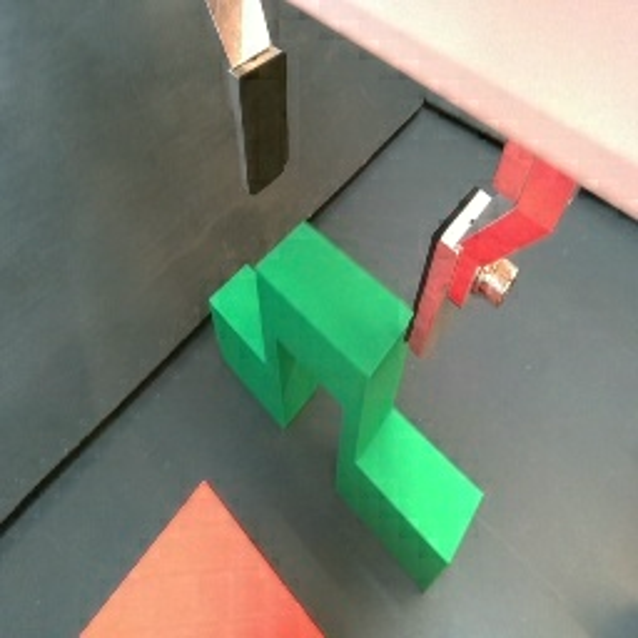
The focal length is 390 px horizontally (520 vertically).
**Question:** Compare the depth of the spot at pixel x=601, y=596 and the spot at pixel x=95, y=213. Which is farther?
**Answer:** the spot at pixel x=95, y=213

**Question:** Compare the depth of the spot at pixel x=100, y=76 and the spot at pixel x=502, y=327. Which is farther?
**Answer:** the spot at pixel x=502, y=327

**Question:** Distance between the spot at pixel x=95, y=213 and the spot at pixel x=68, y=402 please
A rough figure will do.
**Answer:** 8 cm

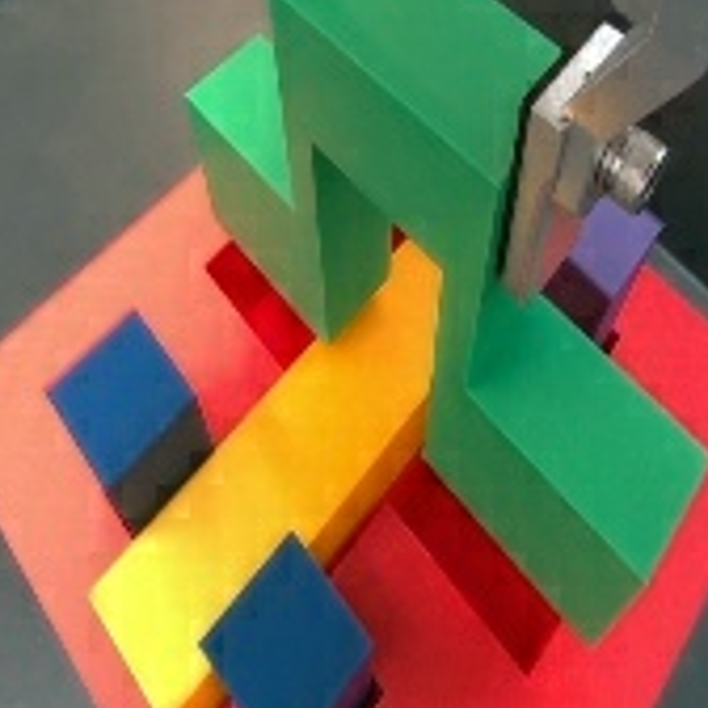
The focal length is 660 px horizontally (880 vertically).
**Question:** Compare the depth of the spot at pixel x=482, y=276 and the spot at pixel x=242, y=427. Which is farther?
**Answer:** the spot at pixel x=242, y=427

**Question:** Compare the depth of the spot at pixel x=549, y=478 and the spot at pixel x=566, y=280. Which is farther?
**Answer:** the spot at pixel x=566, y=280

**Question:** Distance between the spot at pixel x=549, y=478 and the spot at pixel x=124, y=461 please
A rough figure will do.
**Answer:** 11 cm

